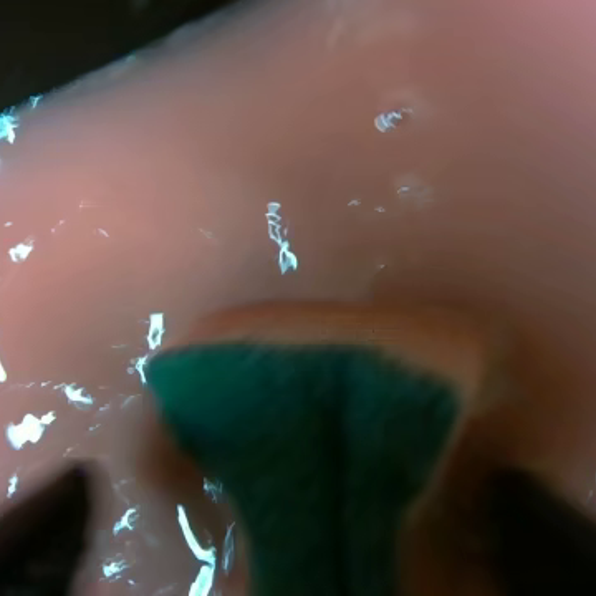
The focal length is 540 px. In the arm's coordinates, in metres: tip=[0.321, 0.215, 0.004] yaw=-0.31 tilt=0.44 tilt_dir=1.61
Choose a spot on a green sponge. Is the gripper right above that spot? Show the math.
Green sponge: at (312, 422)
Going straight down, the gripper lands at: (290, 489)
Error right in the image: about 0.005 m
Error up in the image: about 0.015 m
Image right, in the arm's axes = (cos(yaw), sin(yaw)) = (cos(-0.31), sin(-0.31)) = (0.952, -0.305)
Image up, in the arm's axes = (-sin(yaw), cos(yaw)) = (0.305, 0.952)
Move = error right * image right + error up * image up = 0.005 * (0.952, -0.305) + 0.015 * (0.305, 0.952) = (0.009, 0.013) m
Goal = tip + move = (0.321, 0.215) + (0.009, 0.013) = (0.330, 0.228) m
Length of the move = sqrt(0.009^2 + 0.013^2) = 0.016 m
Lined up (within 0.02 m)? 0.016 < 0.02, so yes
